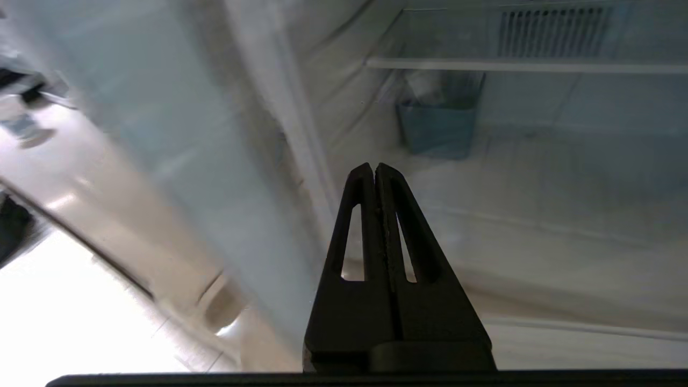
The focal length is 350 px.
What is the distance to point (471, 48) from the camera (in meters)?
0.392

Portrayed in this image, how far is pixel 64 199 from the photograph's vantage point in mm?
651

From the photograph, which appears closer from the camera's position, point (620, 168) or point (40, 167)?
point (620, 168)

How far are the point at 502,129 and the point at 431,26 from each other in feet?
0.523

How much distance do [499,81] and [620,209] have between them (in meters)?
0.186

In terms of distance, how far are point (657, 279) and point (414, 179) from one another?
243 mm

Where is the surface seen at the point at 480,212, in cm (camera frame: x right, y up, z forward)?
(14.3, -2.1, 36.9)

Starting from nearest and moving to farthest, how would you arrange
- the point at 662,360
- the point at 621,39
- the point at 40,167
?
the point at 662,360 → the point at 621,39 → the point at 40,167

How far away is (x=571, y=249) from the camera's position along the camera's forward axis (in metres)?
0.320

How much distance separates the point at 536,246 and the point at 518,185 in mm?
80

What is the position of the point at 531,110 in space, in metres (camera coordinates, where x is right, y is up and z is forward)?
(0.224, 0.099, 0.419)

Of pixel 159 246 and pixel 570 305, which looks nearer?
pixel 570 305

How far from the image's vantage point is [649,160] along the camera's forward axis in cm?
36.6

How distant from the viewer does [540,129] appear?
429mm

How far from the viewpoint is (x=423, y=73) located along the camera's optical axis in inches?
15.45

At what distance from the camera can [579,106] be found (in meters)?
0.390

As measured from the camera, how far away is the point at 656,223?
1.041ft

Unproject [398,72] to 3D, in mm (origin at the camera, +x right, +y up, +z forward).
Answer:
(60, 135, 393)

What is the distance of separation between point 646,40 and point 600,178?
0.133 meters

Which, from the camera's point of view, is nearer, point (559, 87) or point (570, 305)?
point (570, 305)

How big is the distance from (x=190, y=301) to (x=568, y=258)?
0.416 metres

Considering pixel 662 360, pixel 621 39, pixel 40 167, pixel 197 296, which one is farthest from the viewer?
pixel 40 167

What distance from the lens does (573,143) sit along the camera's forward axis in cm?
40.8
